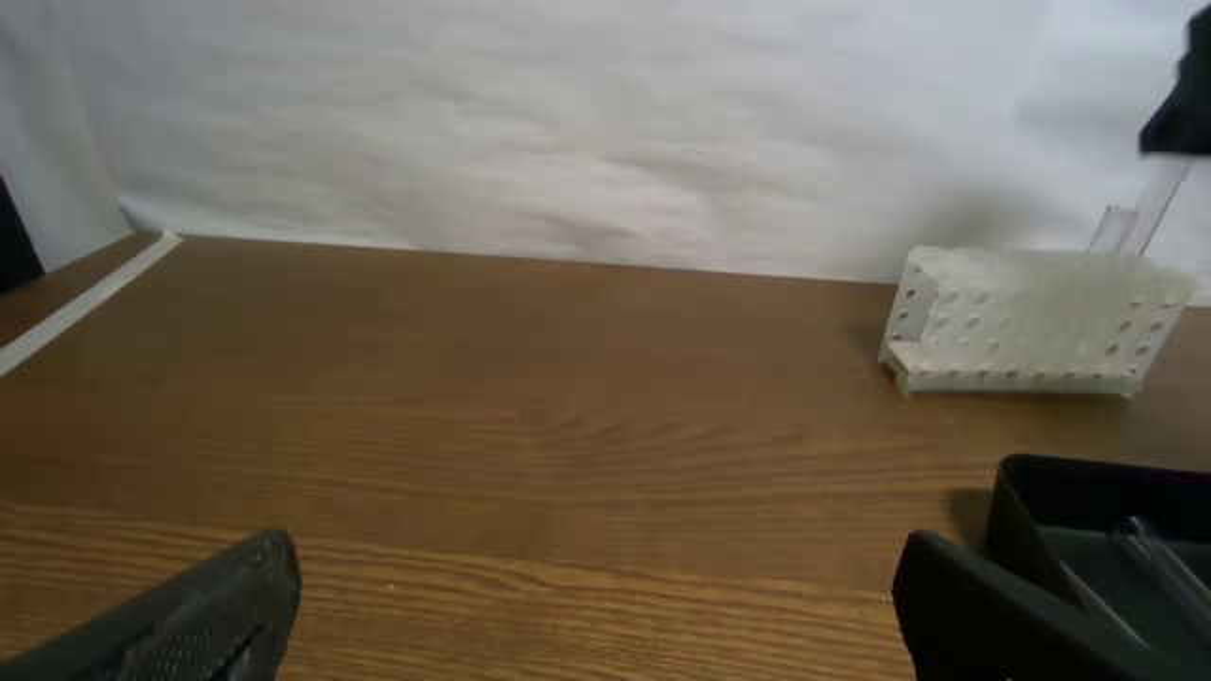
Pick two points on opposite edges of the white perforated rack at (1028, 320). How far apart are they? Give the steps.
Physical size ≈ 10.0 cm
Edges: (1034, 390), (1039, 252)
Apparent size = √((1039 - 1034)² + (390 - 252)²) = 138 px
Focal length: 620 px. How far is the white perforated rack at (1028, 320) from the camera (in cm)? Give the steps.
Distance = focal length · physical size / apparent size = 620 · 10.0 / 138 = 44.9 cm
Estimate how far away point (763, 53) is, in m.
0.53
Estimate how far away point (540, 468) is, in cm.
36.7
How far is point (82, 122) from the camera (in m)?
0.63
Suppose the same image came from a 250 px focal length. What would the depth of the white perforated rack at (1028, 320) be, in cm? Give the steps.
Distance = focal length · physical size / apparent size = 250 · 10.0 / 138 = 18.1 cm
